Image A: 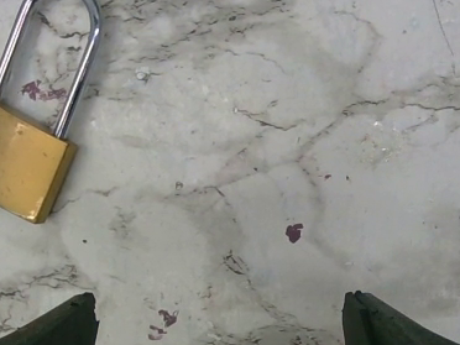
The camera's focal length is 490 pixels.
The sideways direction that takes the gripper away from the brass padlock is right.
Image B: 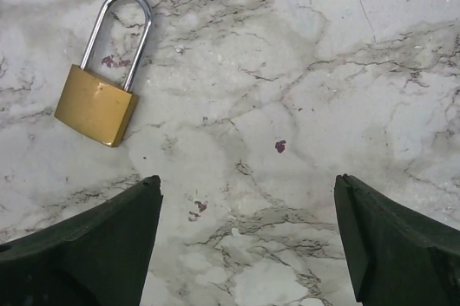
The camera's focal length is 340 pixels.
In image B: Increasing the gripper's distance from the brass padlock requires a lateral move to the right.
